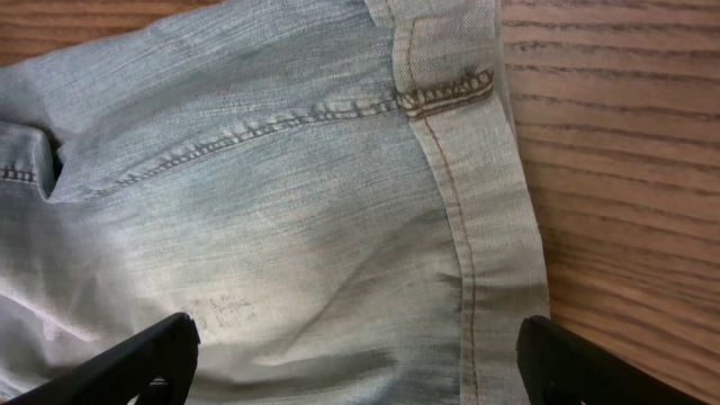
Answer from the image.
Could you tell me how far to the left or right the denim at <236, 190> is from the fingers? Left by 6.1 cm
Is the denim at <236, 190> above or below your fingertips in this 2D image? Above
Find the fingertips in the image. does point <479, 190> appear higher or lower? Higher
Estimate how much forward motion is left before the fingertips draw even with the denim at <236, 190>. 9.7 cm
